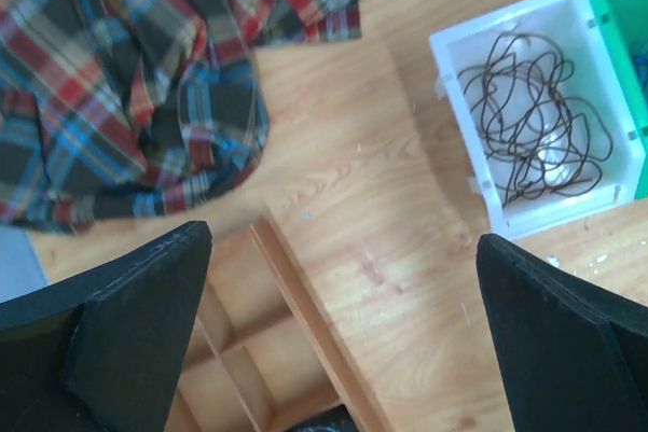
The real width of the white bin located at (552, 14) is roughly 12 centimetres.
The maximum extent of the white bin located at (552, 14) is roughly 18 centimetres.
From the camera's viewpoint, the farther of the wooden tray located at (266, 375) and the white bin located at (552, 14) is the wooden tray.
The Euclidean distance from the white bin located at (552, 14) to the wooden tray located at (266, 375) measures 41 centimetres.
